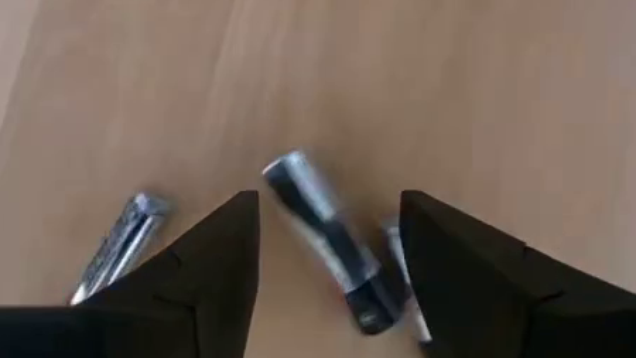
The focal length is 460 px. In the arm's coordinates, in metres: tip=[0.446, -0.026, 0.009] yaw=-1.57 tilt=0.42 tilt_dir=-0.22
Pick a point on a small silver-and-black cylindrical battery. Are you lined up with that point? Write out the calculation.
Small silver-and-black cylindrical battery: at (325, 244)
Spot straight below the gripper: (337, 213)
Gap right in the image ~ -0.003 m
Gap up in the image ~ -0.007 m
Image right, in the arm's axes = (cos(yaw), sin(yaw)) = (cos(-1.57), sin(-1.57)) = (0.001, -1.000)
Image up, in the arm's axes = (-sin(yaw), cos(yaw)) = (1.000, 0.001)
Move = gap right * image right + gap up * image up = -0.003 * (0.001, -1.000) + (-0.007) * (1.000, 0.001) = (-0.007, 0.003) m
New position = tip + move = (0.446, -0.026) + (-0.007, 0.003) = (0.439, -0.023) m
Distance to move = sqrt((-0.007)**2 + 0.003**2) = 0.008 m
Lined up (within 0.02 m)? 0.008 < 0.02, so yes
